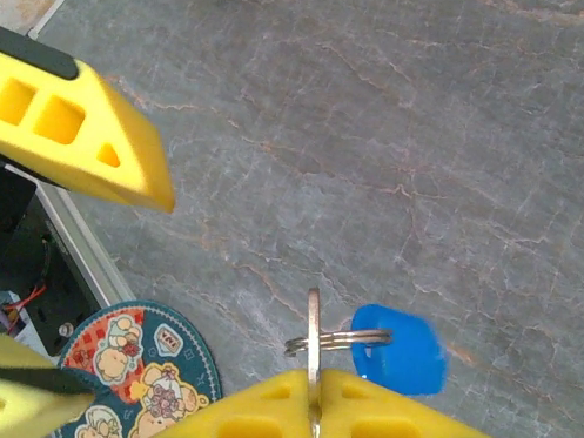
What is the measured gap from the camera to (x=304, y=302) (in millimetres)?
364

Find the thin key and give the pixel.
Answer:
(313, 336)

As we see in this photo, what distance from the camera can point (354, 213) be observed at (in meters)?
0.36

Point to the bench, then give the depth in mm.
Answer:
(468, 119), 334 mm

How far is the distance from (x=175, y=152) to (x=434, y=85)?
0.794ft

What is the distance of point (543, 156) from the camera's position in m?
0.31

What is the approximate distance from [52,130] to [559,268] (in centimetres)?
30.1

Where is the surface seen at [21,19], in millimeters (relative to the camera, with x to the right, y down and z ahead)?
(-349, -259, 613)

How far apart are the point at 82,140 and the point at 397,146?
0.28 metres

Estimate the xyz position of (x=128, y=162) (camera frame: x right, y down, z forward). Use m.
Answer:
(-0.039, -0.013, 0.112)

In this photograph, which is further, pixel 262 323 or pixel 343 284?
pixel 262 323

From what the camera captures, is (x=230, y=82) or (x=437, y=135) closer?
(x=437, y=135)

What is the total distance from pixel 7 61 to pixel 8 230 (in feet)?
0.23

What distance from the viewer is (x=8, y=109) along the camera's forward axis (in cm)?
11.6

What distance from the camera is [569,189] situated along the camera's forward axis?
29.9cm

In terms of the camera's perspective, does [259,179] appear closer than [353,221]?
No

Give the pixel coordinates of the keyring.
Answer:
(396, 350)

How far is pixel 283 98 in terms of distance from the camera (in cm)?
40.3

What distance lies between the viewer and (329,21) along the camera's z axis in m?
0.40

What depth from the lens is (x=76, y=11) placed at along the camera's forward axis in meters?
0.53
